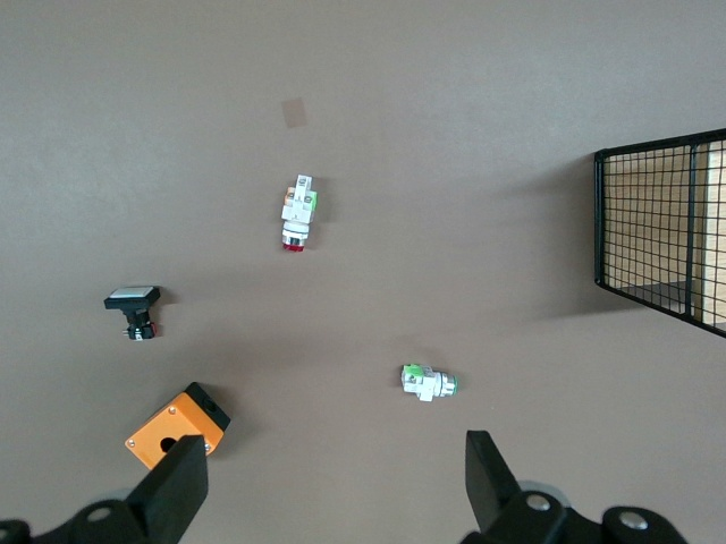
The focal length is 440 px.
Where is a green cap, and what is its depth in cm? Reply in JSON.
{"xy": [427, 382], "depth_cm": 51.5}
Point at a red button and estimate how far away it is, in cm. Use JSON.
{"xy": [301, 212], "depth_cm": 47.1}
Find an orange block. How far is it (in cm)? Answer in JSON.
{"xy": [177, 426], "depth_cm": 49.2}
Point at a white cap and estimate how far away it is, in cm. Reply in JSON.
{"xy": [133, 309], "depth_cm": 49.8}
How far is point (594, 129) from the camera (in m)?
0.490
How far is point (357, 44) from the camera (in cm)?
47.0
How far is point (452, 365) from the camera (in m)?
0.547
